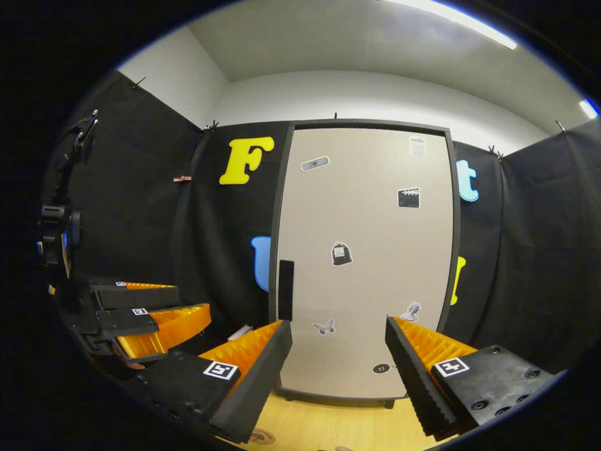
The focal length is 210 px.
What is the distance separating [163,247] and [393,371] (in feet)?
3.597

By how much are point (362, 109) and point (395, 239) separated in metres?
1.147

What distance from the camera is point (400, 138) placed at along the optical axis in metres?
0.362

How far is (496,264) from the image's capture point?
693 mm

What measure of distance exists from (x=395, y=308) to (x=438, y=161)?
35.4 cm

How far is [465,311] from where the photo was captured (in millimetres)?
737

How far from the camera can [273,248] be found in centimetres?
40.9

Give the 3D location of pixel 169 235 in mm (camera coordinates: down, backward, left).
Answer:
(54, -903, 702)

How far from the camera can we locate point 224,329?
0.878 metres

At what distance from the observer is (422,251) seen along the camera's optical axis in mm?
319

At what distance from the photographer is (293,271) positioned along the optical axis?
389 mm

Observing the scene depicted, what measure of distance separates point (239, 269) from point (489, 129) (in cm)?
203.9

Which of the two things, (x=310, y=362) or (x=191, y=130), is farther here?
(x=191, y=130)

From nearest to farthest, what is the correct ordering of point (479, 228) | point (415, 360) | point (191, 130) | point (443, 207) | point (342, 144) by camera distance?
point (415, 360)
point (443, 207)
point (342, 144)
point (479, 228)
point (191, 130)

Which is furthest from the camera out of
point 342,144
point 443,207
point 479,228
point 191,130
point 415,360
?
point 191,130

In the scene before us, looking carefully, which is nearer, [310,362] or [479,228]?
[310,362]

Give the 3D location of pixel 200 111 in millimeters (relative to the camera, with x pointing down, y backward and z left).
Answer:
(-904, -1080, 758)

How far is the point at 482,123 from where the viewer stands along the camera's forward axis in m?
0.879

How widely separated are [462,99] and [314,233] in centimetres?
190.1

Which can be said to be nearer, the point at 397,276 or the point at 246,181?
the point at 397,276

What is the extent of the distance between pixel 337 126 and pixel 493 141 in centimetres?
141.7

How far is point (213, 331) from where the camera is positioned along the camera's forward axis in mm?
883

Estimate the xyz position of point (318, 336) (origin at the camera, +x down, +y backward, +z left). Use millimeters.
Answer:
(259, -359, -29)
